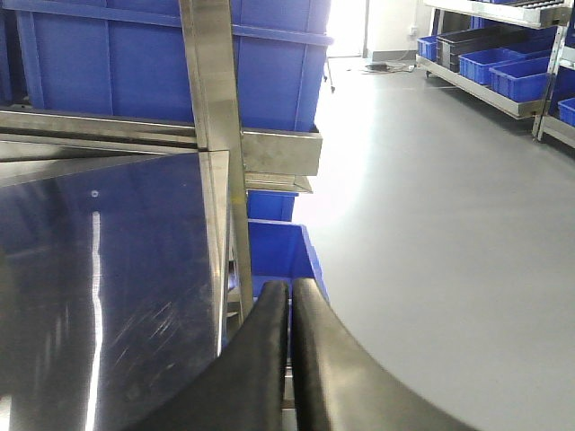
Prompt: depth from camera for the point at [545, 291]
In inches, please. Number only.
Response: 61.4

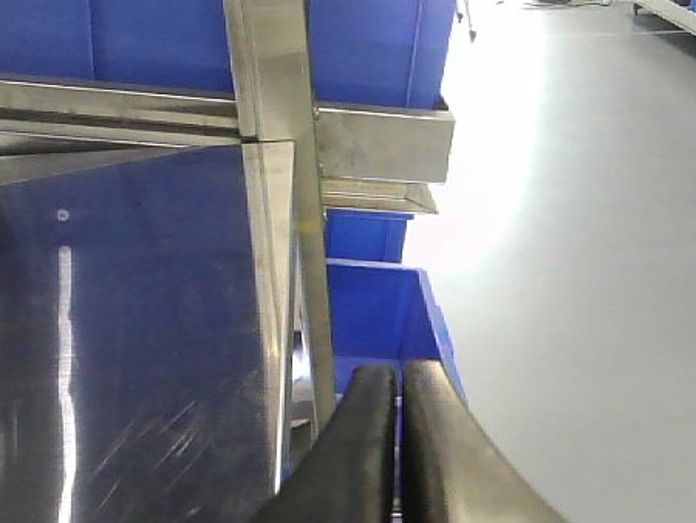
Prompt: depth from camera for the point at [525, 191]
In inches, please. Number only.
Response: 93.0

